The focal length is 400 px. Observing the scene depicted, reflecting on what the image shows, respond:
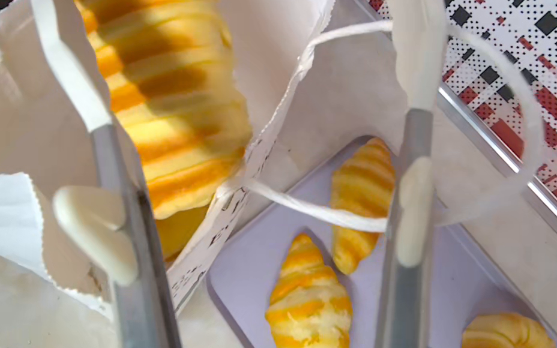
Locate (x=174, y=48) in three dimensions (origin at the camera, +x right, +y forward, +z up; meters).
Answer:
(-0.036, 0.138, 0.041)

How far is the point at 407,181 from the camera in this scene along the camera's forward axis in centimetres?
8.5

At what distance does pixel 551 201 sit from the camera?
22.06 inches

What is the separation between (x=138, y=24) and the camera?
13.5 centimetres

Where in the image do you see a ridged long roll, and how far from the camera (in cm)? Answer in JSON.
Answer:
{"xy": [153, 38], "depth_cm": 13.6}

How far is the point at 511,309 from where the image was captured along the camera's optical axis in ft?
1.527

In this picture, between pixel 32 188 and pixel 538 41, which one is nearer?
pixel 32 188

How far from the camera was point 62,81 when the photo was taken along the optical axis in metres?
0.090

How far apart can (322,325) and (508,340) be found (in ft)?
0.627

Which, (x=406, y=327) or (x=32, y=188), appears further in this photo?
(x=32, y=188)

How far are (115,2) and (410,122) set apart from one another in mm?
104

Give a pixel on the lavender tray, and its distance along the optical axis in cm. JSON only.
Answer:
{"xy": [472, 276], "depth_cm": 47.1}

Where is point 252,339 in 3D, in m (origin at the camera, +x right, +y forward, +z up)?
(-0.025, 0.393, -0.146)

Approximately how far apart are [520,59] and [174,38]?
508 mm

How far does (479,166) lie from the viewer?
1.741 feet

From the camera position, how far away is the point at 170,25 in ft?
0.448

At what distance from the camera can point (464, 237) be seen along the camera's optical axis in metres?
0.483

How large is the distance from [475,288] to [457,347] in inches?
2.66
